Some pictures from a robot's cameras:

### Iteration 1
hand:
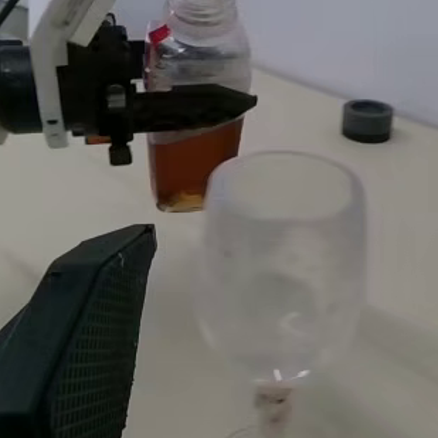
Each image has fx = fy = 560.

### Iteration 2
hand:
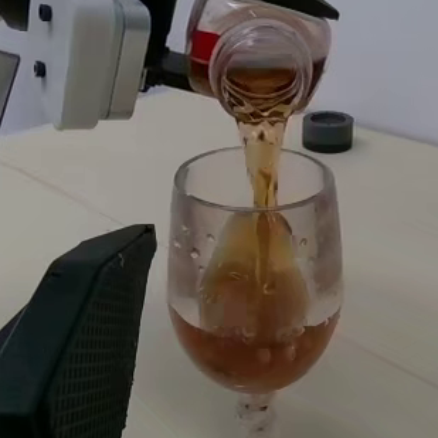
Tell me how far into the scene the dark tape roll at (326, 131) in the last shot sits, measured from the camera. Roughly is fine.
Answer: Its depth is about 68 centimetres.

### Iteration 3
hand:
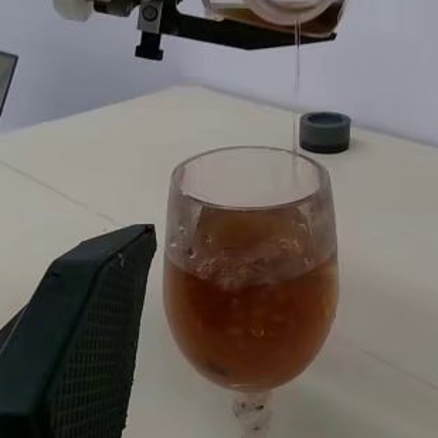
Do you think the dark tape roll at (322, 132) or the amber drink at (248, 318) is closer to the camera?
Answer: Should be the amber drink.
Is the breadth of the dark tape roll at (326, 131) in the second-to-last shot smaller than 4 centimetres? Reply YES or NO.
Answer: NO
